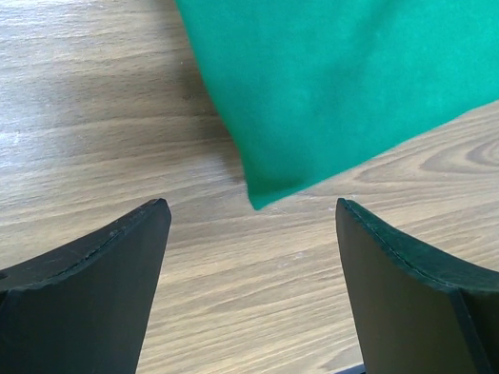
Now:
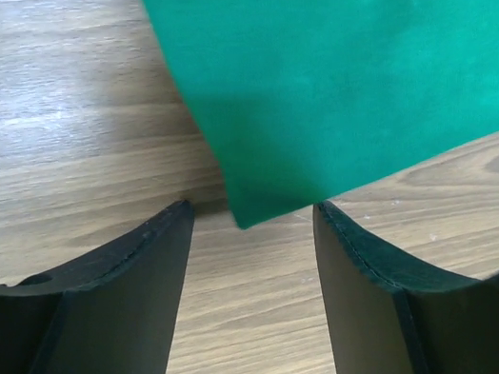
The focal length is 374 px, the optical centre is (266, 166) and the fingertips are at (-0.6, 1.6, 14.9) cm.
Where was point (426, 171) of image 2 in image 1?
[375, 170]
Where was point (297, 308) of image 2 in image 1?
[274, 292]
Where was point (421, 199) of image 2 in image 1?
[372, 193]
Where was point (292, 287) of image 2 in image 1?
[271, 272]
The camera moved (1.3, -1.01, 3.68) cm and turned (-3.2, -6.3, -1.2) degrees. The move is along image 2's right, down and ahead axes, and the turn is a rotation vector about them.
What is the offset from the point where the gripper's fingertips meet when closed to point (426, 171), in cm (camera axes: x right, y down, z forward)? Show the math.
In image 1: (375, 170)
Lens distortion: small
Without the rotation = (375, 170) rotated by (3.2, 6.3, 1.2) degrees = (422, 152)
Shift in y = 152 - 171 = -19 px
Pixels from centre = 152 - 166 = -14 px
Depth = (focal length * move down - pixels from centre * move ahead) / shift = (374 * (-1.01) - (-14) * 3.68) / (-19) = (-377.74 - (-51.52)) / (-19) = -326.22 / (-19) = 17.2 cm
Right of the camera = (x - centre x) * depth / focal length = (426 - 266) * 17.2 / 374 = 7.4 cm
Down from the camera = (y - centre y) * depth / focal length = (171 - 166) * 17.2 / 374 = 0.2 cm
From the fingertips = (right, down, depth) - fingertips = (7.4, 0.2, 17.2) - (-0.6, 1.6, 14.9) = (8.0, -1.4, 2.3) cm
Between the fingers? no
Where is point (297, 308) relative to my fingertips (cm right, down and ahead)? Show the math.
In image 1: (274, 292)
Lens distortion: small
Without the rotation = (274, 292) rotated by (3.2, 6.3, 1.2) degrees = (313, 271)
Shift in y = 271 - 308 = -37 px
Pixels from centre = 271 - 166 = 105 px
Depth = (focal length * move down - pixels from centre * move ahead) / shift = (374 * (-1.01) - 105 * 3.68) / (-37) = (-377.74 - 386.4) / (-37) = -764.14 / (-37) = 20.7 cm
Right of the camera = (x - centre x) * depth / focal length = (297 - 266) * 20.7 / 374 = 1.7 cm
Down from the camera = (y - centre y) * depth / focal length = (308 - 166) * 20.7 / 374 = 7.9 cm
From the fingertips = (right, down, depth) - fingertips = (1.7, 7.9, 20.7) - (-0.6, 1.6, 14.9) = (2.3, 6.3, 5.8) cm
Between the fingers? no
